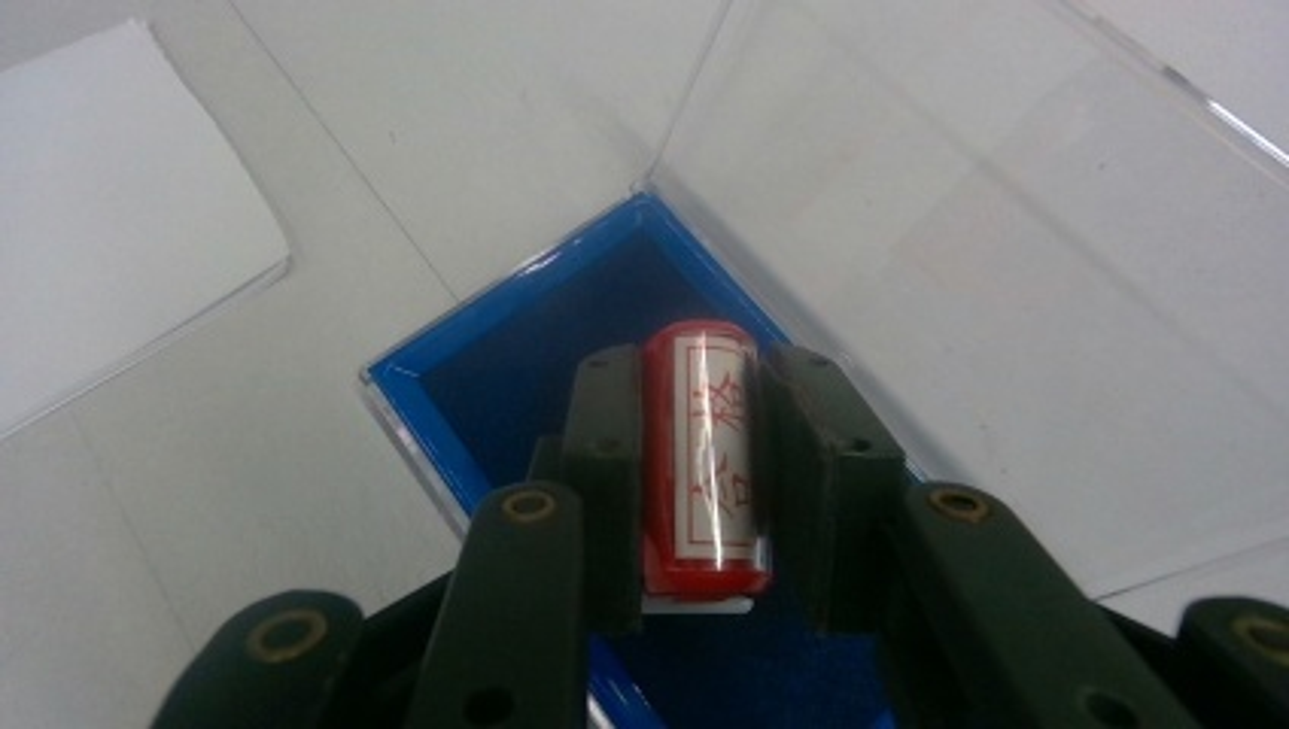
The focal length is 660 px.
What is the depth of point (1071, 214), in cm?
19.3
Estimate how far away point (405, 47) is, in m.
0.21
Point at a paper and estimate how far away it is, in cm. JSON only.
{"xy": [141, 235], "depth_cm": 17.7}
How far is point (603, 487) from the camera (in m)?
0.07
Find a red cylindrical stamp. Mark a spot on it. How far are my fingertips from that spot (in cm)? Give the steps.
Where the fingertips would meet: at (695, 402), depth ≈ 11.2 cm
Red cylindrical stamp: at (703, 542), depth ≈ 8.3 cm
Ahead = object depth - fingertip depth = 8.3 - 11.2 = -2.9 cm
Right of the fingertips ≈ -0.1 cm
Down from the fingertips ≈ 1.6 cm
Distance = √(ahead² + right² + down²) = √((-2.9)² + (-0.1)² + 1.6²) = 3.3 cm
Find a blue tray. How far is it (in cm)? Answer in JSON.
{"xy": [472, 387], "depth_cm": 15.0}
